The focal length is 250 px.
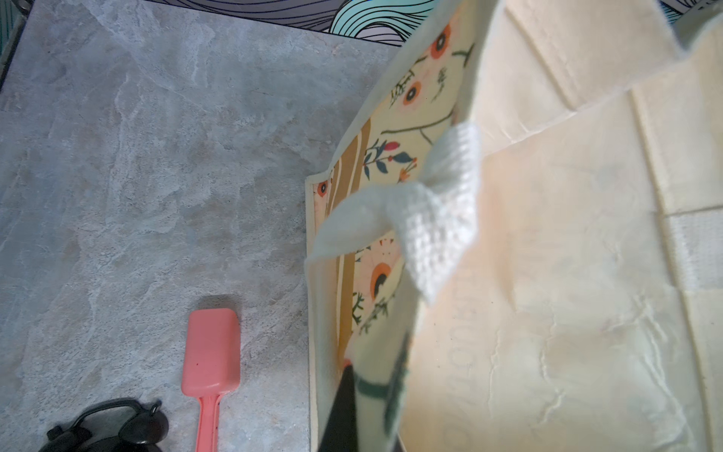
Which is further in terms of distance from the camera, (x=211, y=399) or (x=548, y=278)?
(x=211, y=399)

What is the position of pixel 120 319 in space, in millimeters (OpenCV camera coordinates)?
(-246, 85, 264)

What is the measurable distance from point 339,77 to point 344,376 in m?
0.453

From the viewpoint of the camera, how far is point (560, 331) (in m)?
0.220

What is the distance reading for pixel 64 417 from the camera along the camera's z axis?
9.18 inches

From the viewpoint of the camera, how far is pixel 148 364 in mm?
259

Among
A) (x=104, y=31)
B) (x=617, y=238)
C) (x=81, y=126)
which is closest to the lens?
(x=617, y=238)

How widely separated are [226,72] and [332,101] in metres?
0.163

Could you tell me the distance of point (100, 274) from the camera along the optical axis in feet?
0.892

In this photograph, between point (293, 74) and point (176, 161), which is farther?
point (293, 74)

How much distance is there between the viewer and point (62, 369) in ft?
0.796

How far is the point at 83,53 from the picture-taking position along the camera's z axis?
1.108 feet

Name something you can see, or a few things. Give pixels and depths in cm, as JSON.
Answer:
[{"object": "pink spatula", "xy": [211, 352], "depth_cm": 25.0}]

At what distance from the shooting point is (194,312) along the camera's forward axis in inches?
10.31

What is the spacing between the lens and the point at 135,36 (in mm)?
363

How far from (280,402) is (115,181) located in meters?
0.308

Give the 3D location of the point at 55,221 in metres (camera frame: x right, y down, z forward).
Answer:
(-0.328, -0.011, 0.276)

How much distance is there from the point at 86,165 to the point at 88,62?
146 millimetres
